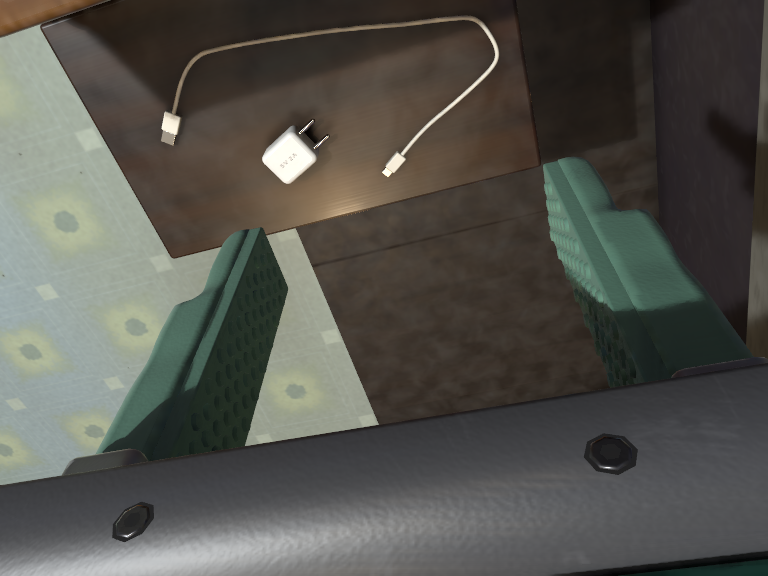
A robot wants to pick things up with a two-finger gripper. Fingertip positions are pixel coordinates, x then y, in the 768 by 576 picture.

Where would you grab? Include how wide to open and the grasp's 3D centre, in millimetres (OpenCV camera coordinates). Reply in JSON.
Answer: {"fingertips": [[276, 121], [321, 167]], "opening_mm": 59, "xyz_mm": [-79, -133, 563]}

